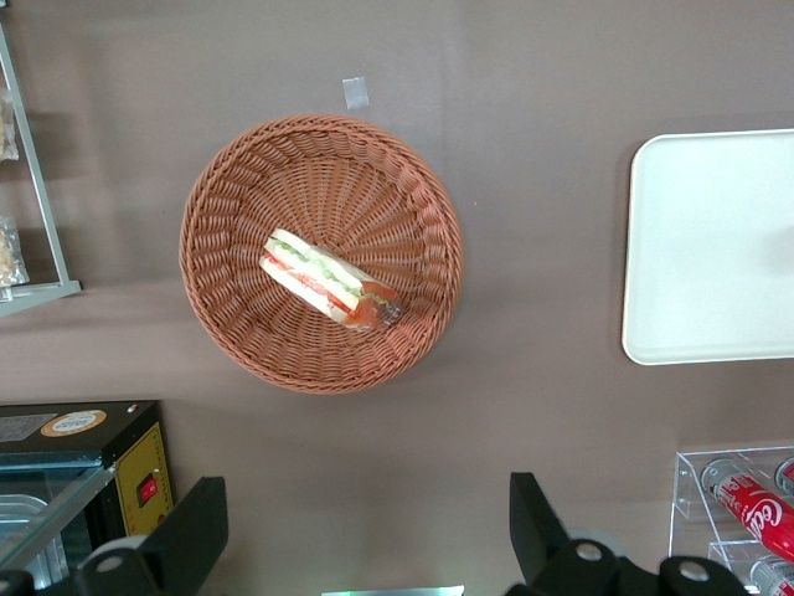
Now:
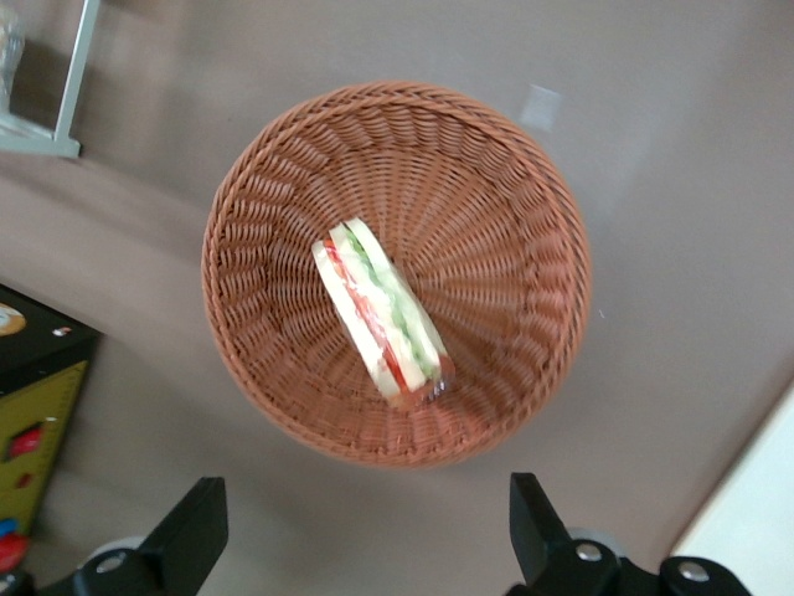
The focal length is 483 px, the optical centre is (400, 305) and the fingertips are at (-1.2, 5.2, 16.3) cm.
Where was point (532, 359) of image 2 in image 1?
[439, 257]
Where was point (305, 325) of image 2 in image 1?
[286, 319]
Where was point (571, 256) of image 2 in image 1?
[420, 177]
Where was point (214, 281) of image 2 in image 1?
[208, 318]
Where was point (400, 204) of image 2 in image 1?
[299, 204]
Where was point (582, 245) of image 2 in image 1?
[423, 166]
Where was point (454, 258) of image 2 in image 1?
[354, 220]
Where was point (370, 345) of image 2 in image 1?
[318, 298]
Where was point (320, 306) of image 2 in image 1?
[287, 299]
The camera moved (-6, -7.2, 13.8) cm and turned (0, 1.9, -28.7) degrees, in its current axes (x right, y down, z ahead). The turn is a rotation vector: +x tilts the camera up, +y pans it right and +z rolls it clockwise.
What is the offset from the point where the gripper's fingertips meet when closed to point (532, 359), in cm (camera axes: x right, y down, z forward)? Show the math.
Same point in image 1: (439, 257)
Lens distortion: small
Corrected for the turn = (439, 257) rotated by (0, -1.9, 28.7) degrees = (442, 278)
Shift in x = 442 - 532 = -90 px
Pixels from centre = 442 - 400 = 42 px
Depth = (focal length * move right - pixels from centre * move ahead) / shift = (483 * (-6) - 42 * 13.8) / (-90) = (-2898 - 579.6) / (-90) = -3477.6 / (-90) = 38.6 cm
Right of the camera = (x - centre x) * depth / focal length = (532 - 400) * 38.6 / 483 = 10.5 cm
Down from the camera = (y - centre y) * depth / focal length = (359 - 305) * 38.6 / 483 = 4.3 cm
Offset = (right, down, depth) - fingertips = (10.5, 4.3, 38.6) - (-1.2, 5.2, 16.3) = (11.7, -0.9, 22.3) cm
Would closing now pinch that exact spot? no
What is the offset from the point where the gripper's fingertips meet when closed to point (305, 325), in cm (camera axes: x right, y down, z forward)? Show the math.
Same point in image 1: (286, 319)
Lens distortion: small
Corrected for the turn = (286, 319) rotated by (0, -1.9, 28.7) degrees = (277, 258)
Shift in y = 258 - 325 = -67 px
Pixels from centre = 258 - 305 = -47 px
Depth = (focal length * move down - pixels from centre * move ahead) / shift = (483 * (-7.2) - (-47) * 13.8) / (-67) = (-3477.6 - (-648.6)) / (-67) = -2829 / (-67) = 42.2 cm
Right of the camera = (x - centre x) * depth / focal length = (305 - 400) * 42.2 / 483 = -8.3 cm
Down from the camera = (y - centre y) * depth / focal length = (325 - 305) * 42.2 / 483 = 1.7 cm
Offset = (right, down, depth) - fingertips = (-8.3, 1.7, 42.2) - (-1.2, 5.2, 16.3) = (-7.1, -3.5, 25.9) cm
Would closing now pinch that exact spot? no
